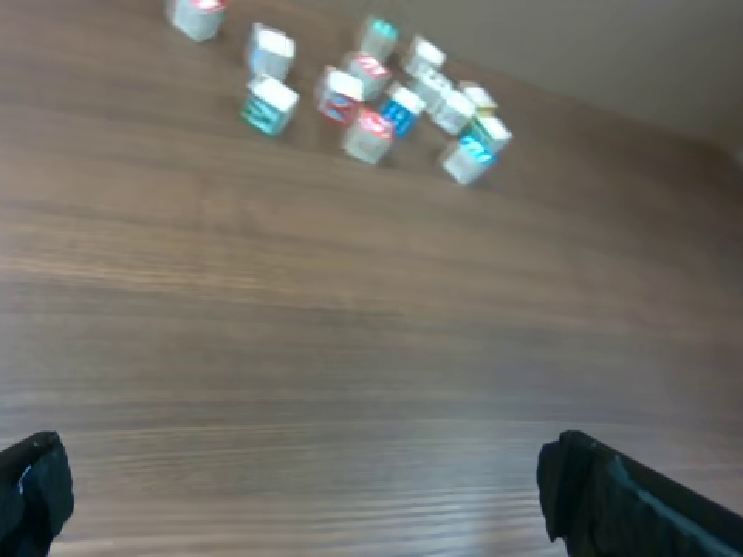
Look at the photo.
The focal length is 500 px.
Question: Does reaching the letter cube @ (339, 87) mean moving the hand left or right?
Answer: Should be right.

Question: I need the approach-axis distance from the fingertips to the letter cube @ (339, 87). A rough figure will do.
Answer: Approximately 41 centimetres.

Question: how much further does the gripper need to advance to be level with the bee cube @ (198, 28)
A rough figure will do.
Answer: Around 43 centimetres to go.

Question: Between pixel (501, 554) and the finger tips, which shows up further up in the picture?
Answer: In the picture, the finger tips appear further up.

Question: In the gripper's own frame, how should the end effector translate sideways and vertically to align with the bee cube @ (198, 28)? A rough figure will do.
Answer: You'd move 10 centimetres left and 8 centimetres up.

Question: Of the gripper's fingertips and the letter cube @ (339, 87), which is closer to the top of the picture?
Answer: The letter cube @ (339, 87) is nearer the top of the picture than the gripper's fingertips.

